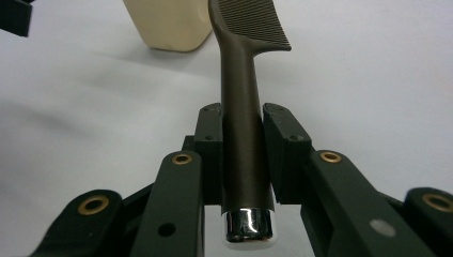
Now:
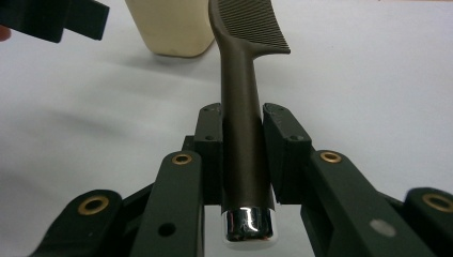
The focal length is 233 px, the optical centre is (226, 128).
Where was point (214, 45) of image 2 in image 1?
[210, 39]
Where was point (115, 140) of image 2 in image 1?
[110, 135]
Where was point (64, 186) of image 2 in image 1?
[60, 179]
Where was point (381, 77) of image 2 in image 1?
[375, 73]
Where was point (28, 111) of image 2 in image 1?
[26, 105]
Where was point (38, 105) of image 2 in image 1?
[37, 99]
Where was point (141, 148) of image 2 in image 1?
[135, 142]
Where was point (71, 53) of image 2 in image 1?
[69, 46]
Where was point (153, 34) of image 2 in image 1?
[148, 29]
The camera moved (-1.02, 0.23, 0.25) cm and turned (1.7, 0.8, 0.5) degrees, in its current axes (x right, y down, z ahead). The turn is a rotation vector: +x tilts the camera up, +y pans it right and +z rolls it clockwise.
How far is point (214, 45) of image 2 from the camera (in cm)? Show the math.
Match in image 1: (210, 39)
Lens distortion: small
Corrected for the turn = (210, 39) rotated by (-1.7, -0.8, -0.5) degrees = (206, 47)
Shift in x = 206 - 214 = -8 px, too small to triangulate
Depth ≈ 29.0 cm
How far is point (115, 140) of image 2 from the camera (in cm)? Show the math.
Match in image 1: (110, 135)
Lens distortion: small
Corrected for the turn = (110, 135) rotated by (-1.7, -0.8, -0.5) degrees = (106, 143)
Shift in x = 106 - 115 = -9 px, too small to triangulate
Depth ≈ 21.2 cm
